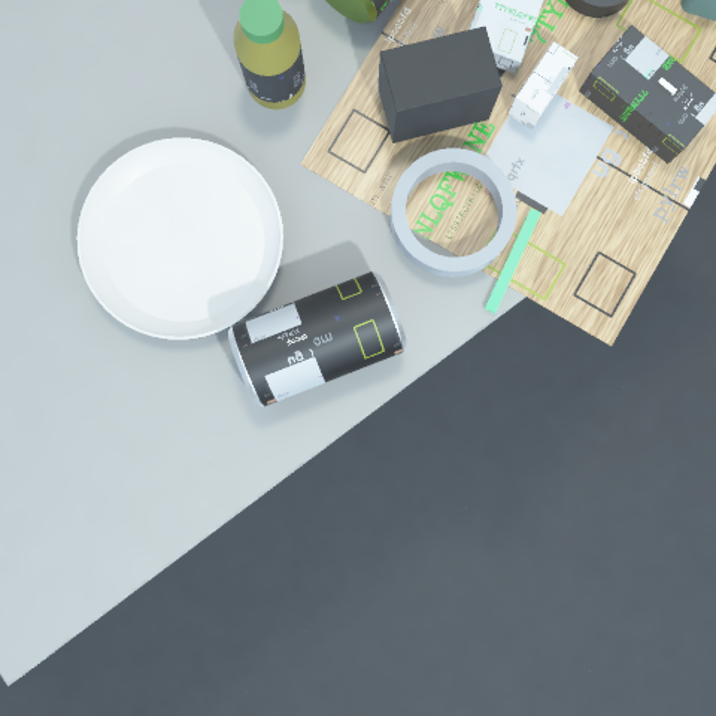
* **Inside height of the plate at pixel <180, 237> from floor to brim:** 0.6 in
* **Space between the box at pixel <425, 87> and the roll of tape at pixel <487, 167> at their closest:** 0.8 in
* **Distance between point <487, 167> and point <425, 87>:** 3.3 in
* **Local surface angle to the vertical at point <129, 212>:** 90°
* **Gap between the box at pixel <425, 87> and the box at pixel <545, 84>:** 0.6 in
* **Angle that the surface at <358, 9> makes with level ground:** 89°
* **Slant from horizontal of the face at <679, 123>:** 0°
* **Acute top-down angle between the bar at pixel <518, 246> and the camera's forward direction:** 26°
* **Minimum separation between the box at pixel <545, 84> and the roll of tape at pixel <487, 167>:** 1.9 in
